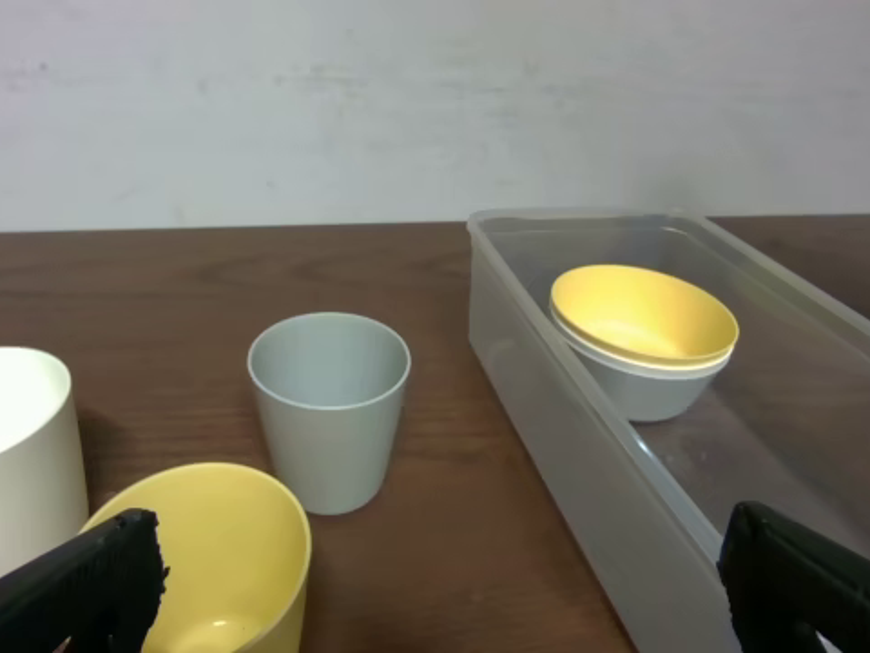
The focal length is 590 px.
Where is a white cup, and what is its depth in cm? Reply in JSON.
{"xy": [327, 356], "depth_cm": 31.9}
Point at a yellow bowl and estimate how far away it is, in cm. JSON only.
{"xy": [633, 309], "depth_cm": 42.1}
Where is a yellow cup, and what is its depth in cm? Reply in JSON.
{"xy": [234, 537], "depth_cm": 23.2}
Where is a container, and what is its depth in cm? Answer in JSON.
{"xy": [818, 434], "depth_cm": 34.4}
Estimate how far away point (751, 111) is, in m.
0.640
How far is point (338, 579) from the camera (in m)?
0.277
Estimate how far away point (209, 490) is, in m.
0.221
